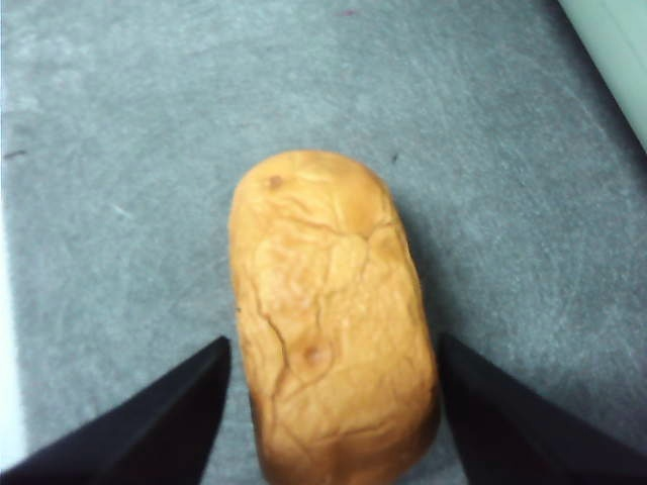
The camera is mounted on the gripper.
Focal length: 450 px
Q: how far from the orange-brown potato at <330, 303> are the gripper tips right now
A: 2.7 centimetres
